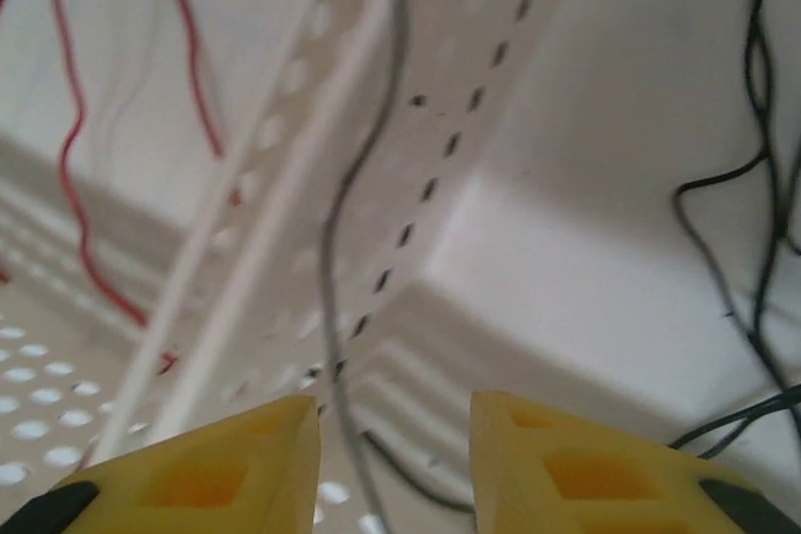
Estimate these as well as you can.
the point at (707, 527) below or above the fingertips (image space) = below
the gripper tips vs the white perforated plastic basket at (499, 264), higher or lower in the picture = lower
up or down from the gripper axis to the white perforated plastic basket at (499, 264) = down
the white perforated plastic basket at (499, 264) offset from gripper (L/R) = right: 3.4 cm
